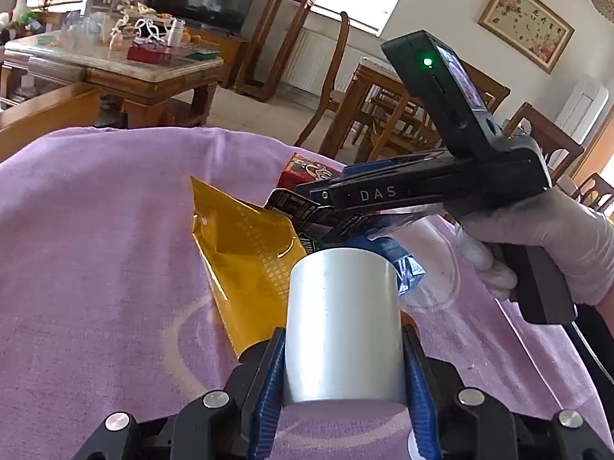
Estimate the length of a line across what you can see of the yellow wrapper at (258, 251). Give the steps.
Physical span ≈ 5.8 cm
Edges: (207, 269), (298, 238)
Span in the image = √((298 − 207)² + (269 − 238)²) = 96 px
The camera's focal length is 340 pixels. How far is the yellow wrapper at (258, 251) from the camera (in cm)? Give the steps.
Depth = focal length × physical span ÷ span in the image = 340 × 5.8 ÷ 96 = 20.5 cm
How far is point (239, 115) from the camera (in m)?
2.42
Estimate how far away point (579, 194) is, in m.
2.52
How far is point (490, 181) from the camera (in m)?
0.17
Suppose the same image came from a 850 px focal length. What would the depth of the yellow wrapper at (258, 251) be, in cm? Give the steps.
Depth = focal length × physical span ÷ span in the image = 850 × 5.8 ÷ 96 = 51.4 cm
